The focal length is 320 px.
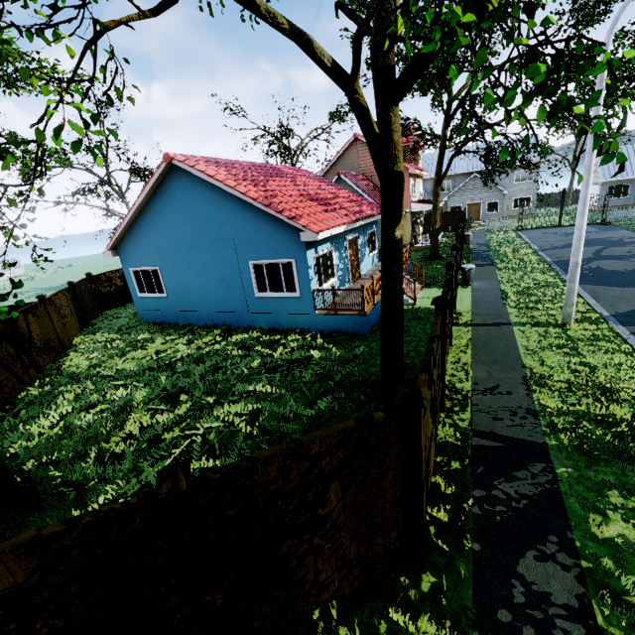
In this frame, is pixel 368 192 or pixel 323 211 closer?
pixel 323 211

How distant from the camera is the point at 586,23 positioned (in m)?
17.1

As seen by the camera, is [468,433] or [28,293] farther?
[28,293]

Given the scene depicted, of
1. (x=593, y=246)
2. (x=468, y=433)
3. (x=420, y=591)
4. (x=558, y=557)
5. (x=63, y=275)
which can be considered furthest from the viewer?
(x=63, y=275)

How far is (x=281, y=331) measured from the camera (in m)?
12.4

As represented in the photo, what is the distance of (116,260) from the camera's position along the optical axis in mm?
59438

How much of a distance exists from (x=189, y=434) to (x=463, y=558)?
240 inches

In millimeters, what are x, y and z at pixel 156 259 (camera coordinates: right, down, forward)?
(-7216, -2598, 14211)

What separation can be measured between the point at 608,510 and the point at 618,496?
0.38 meters

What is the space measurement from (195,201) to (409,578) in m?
12.7

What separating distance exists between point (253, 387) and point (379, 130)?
6768 millimetres

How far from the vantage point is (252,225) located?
37.9 ft

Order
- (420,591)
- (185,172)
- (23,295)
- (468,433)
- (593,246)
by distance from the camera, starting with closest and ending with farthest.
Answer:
(420,591) < (468,433) < (185,172) < (593,246) < (23,295)

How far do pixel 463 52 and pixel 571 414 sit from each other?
726 inches

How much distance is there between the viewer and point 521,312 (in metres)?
11.9

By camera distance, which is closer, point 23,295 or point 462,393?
point 462,393

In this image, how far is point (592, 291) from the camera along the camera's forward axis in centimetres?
1333

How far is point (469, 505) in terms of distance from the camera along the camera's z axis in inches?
194

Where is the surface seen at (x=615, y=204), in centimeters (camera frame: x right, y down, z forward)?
(3348, -1265, 3566)

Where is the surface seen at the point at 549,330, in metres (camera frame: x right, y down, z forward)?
(7.44, 0.43, 10.20)

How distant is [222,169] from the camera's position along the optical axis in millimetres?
12312

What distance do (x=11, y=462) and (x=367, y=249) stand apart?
52.4ft

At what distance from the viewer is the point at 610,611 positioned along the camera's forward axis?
141 inches
